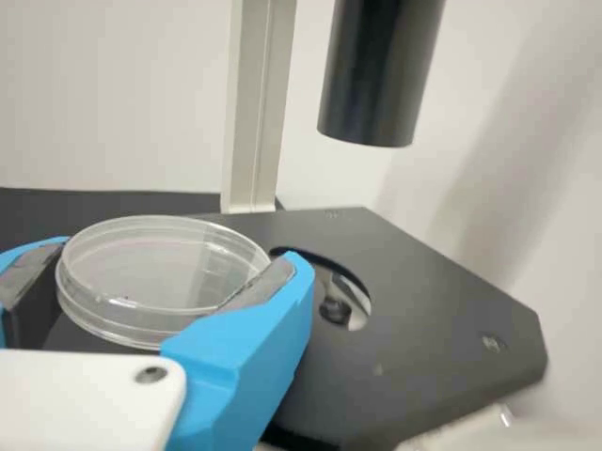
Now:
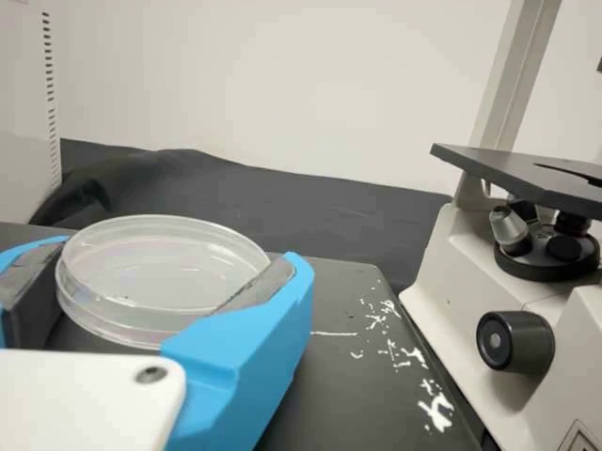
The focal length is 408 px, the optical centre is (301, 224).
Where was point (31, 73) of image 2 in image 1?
out of view
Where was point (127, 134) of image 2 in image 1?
out of view
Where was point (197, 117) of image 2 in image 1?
out of view
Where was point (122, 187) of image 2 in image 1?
out of view
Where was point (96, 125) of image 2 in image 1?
out of view
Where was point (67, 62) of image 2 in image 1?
out of view
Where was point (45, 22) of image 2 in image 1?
out of view
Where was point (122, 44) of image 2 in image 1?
out of view
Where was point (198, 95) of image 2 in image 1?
out of view
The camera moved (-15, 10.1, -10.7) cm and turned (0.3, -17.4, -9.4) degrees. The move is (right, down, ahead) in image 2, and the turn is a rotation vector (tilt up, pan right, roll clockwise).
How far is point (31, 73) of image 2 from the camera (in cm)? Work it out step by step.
Match in image 1: out of view, so can't triangulate
Depth by eye ≈ 46.1 cm
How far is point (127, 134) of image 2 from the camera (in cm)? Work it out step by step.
Match in image 1: out of view, so can't triangulate
Depth by eye ≈ 99.1 cm
